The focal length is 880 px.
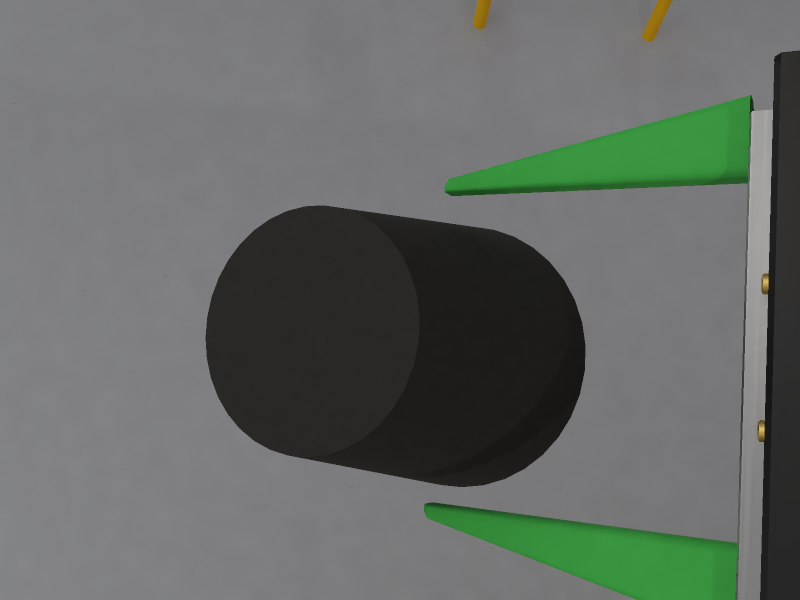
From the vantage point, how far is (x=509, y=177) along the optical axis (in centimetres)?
24.5

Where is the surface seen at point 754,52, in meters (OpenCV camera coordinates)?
(0.791, -0.552, 1.964)

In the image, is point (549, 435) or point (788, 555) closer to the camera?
point (788, 555)

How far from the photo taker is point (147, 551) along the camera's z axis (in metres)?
1.303

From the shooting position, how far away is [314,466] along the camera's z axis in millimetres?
1393

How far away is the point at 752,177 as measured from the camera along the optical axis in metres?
0.215

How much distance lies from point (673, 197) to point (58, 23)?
4.223ft

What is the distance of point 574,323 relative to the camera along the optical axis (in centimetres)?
27.8

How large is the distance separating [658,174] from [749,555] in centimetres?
9.5

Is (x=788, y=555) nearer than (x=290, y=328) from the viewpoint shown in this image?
Yes

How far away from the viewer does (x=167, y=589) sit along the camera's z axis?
4.198 feet

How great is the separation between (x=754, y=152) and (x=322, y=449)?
128 millimetres

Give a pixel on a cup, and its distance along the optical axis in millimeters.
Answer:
[395, 345], 206 millimeters

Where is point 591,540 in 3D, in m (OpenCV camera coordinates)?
(0.048, 0.061, 0.223)

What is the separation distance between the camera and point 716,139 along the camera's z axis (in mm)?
220

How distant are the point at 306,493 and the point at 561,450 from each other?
0.422 metres

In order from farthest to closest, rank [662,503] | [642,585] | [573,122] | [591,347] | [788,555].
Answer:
[573,122] > [591,347] > [662,503] > [642,585] > [788,555]

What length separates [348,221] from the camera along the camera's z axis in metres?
0.216
